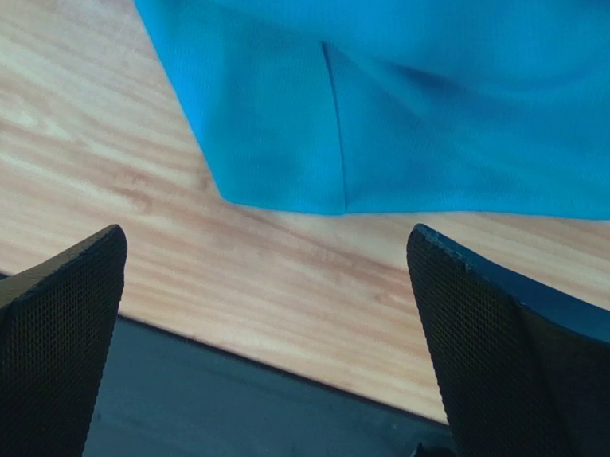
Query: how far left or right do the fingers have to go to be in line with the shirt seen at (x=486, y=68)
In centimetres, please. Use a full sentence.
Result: The horizontal offset in the image from the tool tip to the shirt seen at (x=486, y=68) is 6.0 centimetres to the right.
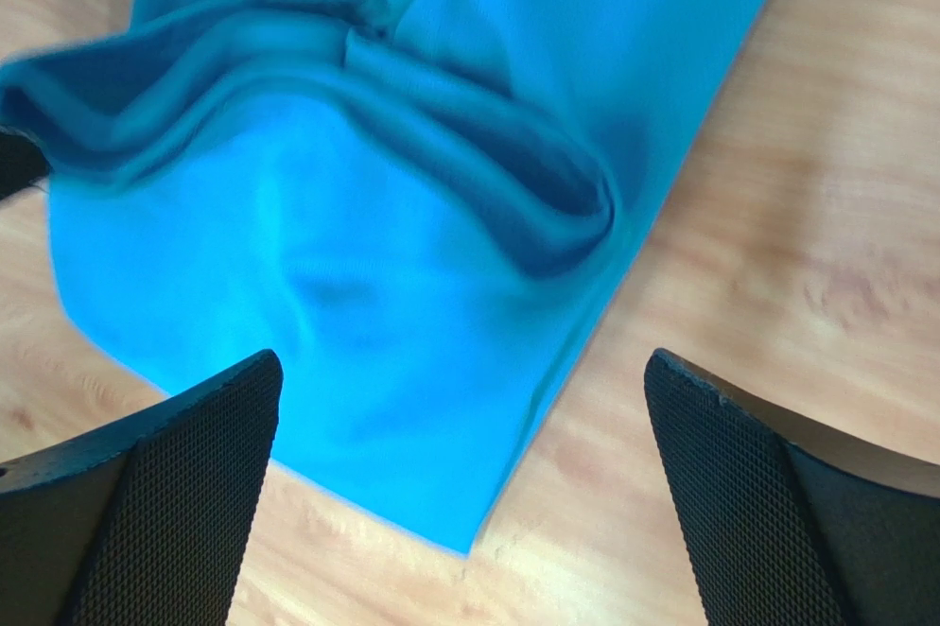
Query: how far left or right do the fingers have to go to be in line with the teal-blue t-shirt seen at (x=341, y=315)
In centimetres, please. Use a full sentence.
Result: The horizontal offset in the image from the tool tip to the teal-blue t-shirt seen at (x=341, y=315) is 4.4 centimetres to the left.
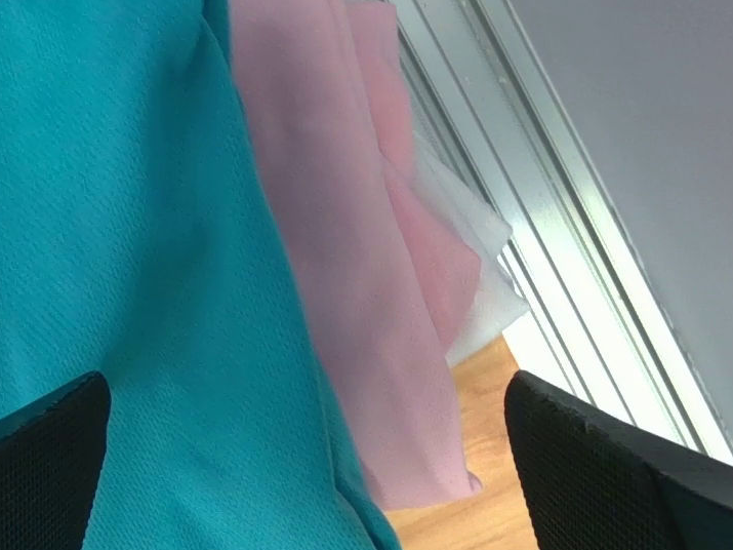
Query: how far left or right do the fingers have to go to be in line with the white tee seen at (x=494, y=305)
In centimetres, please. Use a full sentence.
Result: The horizontal offset in the image from the tool tip to the white tee seen at (x=494, y=305) is 6.8 centimetres to the right.
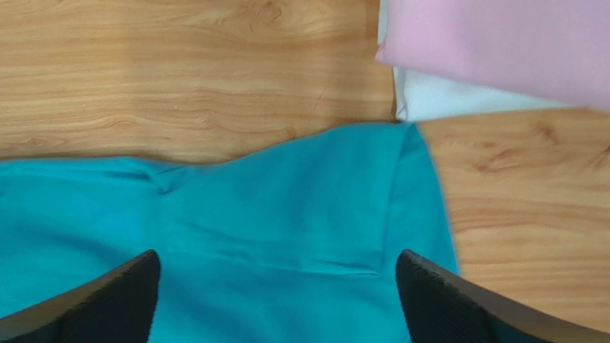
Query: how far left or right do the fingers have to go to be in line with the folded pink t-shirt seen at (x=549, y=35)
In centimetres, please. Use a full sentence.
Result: The horizontal offset in the image from the tool tip to the folded pink t-shirt seen at (x=549, y=35) is 12.6 centimetres to the right.
